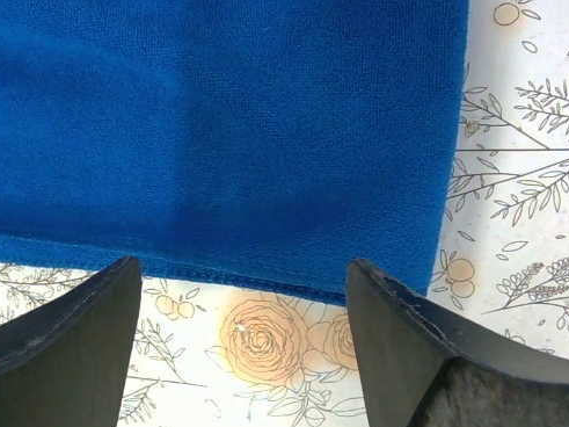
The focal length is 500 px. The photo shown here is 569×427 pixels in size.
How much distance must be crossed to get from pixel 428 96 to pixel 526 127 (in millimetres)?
46

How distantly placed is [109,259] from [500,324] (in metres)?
0.166

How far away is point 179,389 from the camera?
0.238 meters

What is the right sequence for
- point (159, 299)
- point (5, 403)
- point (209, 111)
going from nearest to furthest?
1. point (5, 403)
2. point (209, 111)
3. point (159, 299)

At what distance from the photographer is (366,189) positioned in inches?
7.26

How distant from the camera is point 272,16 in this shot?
7.15 inches

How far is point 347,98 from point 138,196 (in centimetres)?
9.6

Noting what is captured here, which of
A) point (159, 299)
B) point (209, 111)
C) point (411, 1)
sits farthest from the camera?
point (159, 299)

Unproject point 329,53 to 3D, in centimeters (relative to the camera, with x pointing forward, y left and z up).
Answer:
(17.9, -1.6, 5.6)

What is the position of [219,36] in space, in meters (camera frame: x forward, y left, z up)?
(0.187, 0.025, 0.067)

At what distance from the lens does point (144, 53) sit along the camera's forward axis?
193 mm

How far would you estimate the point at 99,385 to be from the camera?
10.6cm

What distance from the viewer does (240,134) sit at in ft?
0.645

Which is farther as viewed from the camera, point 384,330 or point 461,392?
point 384,330

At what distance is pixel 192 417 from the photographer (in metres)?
0.239

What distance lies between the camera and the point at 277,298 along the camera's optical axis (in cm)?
22.1

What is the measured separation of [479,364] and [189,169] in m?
0.152

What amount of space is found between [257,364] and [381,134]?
118 millimetres

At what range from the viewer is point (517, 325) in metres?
0.207

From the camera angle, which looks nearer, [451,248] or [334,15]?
[334,15]

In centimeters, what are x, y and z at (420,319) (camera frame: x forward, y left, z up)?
(9.8, -2.6, -2.0)

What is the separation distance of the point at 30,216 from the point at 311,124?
133 millimetres

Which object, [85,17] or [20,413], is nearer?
[20,413]
